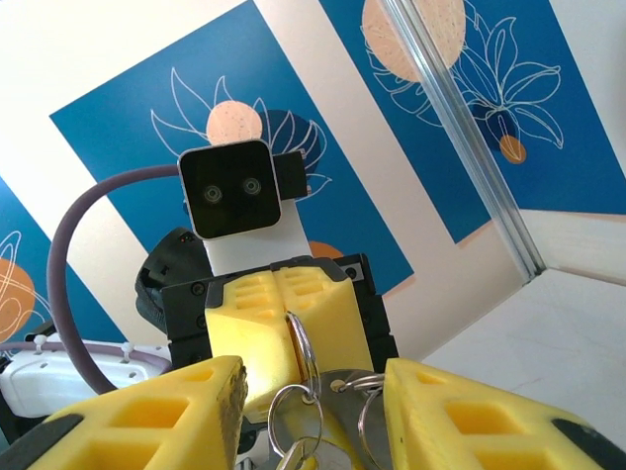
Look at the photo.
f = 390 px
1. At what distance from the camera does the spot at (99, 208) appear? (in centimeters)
around 68.0 centimeters
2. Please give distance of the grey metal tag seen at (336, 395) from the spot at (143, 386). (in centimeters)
around 5.5 centimeters
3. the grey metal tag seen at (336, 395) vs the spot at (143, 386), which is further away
the grey metal tag seen at (336, 395)
